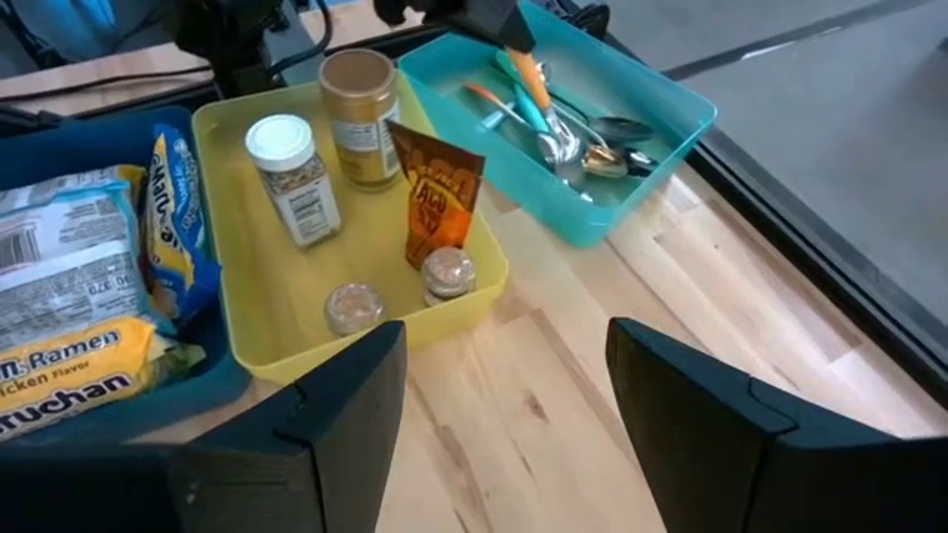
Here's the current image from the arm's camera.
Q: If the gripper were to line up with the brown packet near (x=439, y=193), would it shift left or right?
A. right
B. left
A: B
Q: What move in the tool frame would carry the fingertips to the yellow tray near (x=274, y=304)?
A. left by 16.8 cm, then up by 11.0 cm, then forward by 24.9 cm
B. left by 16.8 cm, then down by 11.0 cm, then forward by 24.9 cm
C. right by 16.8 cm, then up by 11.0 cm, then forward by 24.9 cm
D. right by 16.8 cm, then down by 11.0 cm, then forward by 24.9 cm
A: B
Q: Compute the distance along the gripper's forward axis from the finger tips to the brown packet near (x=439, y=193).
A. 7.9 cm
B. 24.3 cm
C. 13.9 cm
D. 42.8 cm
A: B
